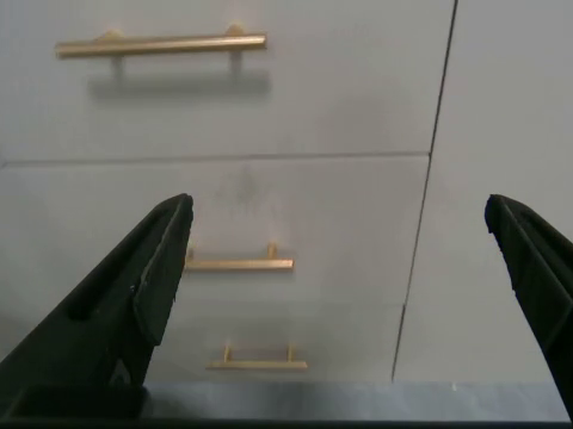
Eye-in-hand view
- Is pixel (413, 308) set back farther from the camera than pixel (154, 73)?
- yep
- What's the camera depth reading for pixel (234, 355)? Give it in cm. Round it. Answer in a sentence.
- It's roughly 67 cm from the lens.
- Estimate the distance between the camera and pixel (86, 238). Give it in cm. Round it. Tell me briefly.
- Close to 46 cm.
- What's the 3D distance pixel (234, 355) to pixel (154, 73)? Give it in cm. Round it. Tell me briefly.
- roughly 49 cm
